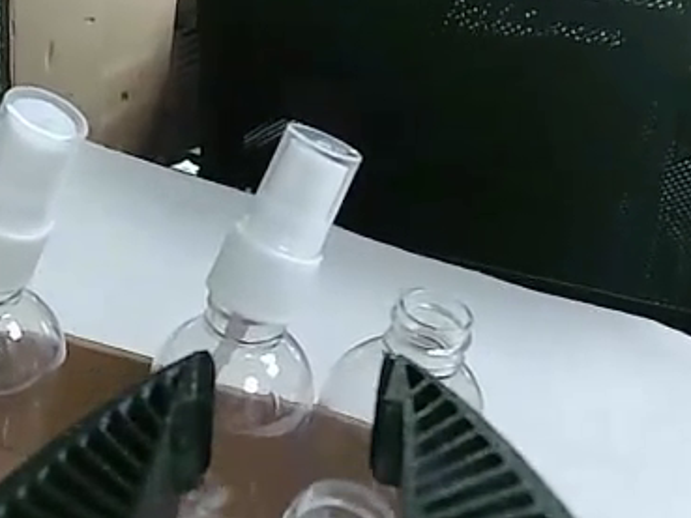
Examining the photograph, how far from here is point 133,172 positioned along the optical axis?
49.5 cm

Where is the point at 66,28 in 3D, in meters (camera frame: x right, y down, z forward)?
(-0.402, -0.332, 1.203)

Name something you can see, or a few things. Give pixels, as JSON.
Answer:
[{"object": "dark mesh chair", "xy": [553, 47]}]

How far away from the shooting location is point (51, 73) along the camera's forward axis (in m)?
1.204

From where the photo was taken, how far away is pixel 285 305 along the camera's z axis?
0.205 metres

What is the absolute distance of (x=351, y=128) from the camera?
603 millimetres

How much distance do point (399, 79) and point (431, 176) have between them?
0.073m

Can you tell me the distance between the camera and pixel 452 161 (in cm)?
59.0

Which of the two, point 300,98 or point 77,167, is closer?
point 77,167

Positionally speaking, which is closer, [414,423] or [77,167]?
[414,423]

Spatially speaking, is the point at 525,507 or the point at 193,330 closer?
the point at 525,507

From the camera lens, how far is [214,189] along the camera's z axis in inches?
19.75

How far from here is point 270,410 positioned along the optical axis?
0.222 m

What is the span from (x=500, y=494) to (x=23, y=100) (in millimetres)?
127

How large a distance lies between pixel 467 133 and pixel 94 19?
0.867 metres

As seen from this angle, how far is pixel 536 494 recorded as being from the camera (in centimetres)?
10.5

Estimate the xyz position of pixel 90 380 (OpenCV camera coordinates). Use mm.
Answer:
(-79, 38, 256)
